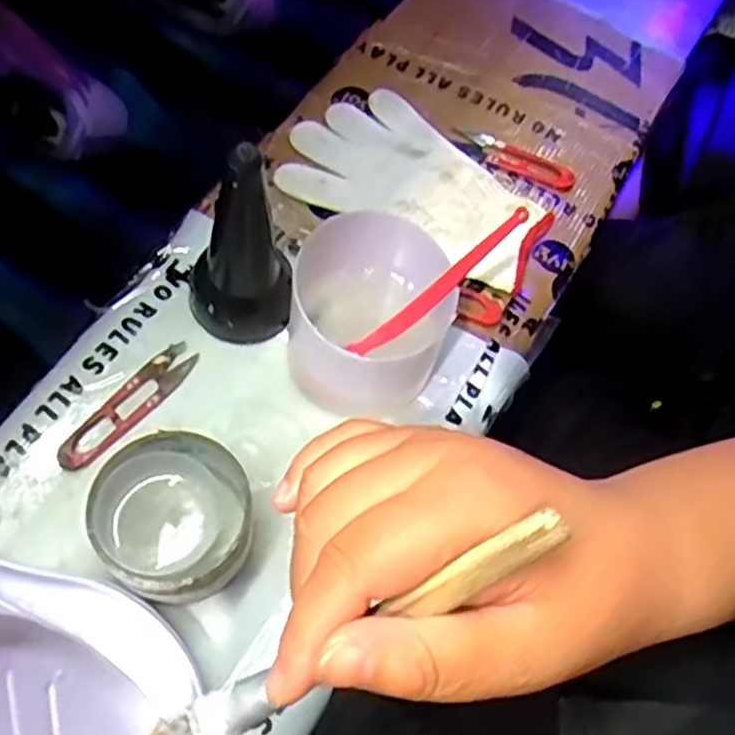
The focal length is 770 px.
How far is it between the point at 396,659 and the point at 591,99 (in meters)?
0.59

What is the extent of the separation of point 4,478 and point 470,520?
0.34 meters

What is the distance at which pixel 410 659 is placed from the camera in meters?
0.20

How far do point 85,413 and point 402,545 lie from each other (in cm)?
31.6

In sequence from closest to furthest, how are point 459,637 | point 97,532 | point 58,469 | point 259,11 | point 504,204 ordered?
point 459,637
point 97,532
point 58,469
point 504,204
point 259,11

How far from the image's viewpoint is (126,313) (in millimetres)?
505

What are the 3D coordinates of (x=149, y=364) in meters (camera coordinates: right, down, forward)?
(-0.137, -0.002, 0.487)

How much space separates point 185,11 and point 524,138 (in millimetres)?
322

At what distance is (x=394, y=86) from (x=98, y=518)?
1.373 feet

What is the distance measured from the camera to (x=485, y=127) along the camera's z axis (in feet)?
2.06

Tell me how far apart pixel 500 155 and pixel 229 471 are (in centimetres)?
34.5

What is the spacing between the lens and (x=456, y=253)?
1.845 ft

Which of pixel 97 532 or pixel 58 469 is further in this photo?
pixel 58 469

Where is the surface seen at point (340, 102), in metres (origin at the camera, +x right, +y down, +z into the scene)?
(-0.021, -0.210, 0.613)

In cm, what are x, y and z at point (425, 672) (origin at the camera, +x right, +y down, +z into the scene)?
(1.5, 7.9, 20.1)

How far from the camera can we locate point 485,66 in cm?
66.6

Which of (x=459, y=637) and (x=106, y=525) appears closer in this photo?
(x=459, y=637)

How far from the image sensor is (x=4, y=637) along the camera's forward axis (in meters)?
0.22

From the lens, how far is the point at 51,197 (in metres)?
0.60

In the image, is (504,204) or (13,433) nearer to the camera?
(13,433)

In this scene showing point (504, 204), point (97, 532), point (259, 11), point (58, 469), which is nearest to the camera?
point (97, 532)

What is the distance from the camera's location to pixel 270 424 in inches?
19.02

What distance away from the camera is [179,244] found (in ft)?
1.74
